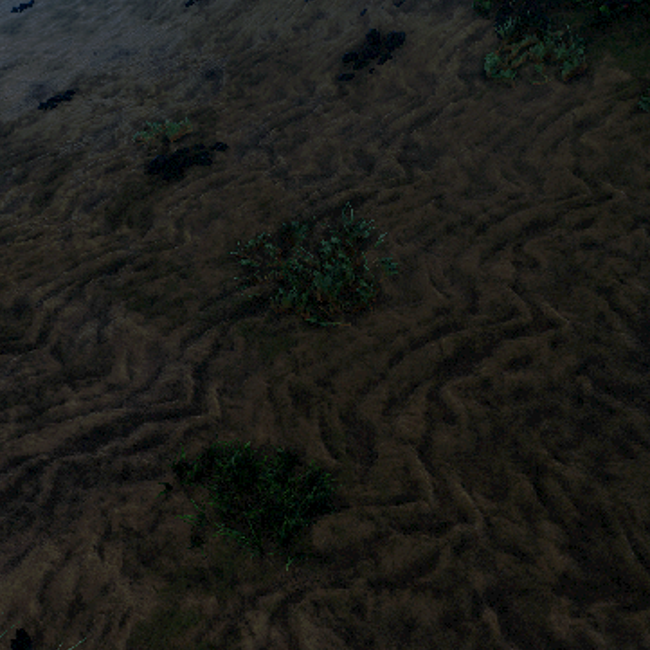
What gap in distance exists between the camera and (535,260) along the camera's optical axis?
3.79m

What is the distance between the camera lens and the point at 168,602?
6.62 feet

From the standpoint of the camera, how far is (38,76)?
30.8ft

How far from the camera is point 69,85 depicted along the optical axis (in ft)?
28.6

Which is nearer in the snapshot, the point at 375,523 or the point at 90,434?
the point at 375,523

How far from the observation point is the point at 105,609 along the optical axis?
1945mm

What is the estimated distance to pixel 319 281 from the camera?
3.75m

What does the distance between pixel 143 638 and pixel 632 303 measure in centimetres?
299

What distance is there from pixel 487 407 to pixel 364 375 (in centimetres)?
66

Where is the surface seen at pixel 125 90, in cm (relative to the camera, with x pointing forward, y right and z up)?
(801, -278, 321)

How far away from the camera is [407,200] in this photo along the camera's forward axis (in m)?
4.58

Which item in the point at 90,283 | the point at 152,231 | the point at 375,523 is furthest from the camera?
the point at 152,231

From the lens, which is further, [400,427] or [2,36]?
[2,36]

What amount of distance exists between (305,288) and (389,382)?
104 centimetres

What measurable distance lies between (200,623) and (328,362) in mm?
1661

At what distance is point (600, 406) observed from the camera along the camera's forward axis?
112 inches

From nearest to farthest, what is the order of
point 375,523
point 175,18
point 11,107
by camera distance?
point 375,523
point 11,107
point 175,18

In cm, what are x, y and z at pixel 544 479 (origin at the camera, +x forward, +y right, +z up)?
(251, 94, -67)

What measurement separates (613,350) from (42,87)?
909 centimetres

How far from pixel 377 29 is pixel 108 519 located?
6.52 metres

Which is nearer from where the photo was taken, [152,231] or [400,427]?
[400,427]

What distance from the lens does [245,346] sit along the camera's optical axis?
350 centimetres

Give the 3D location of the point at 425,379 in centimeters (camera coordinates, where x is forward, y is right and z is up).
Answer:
(314, 53, -30)
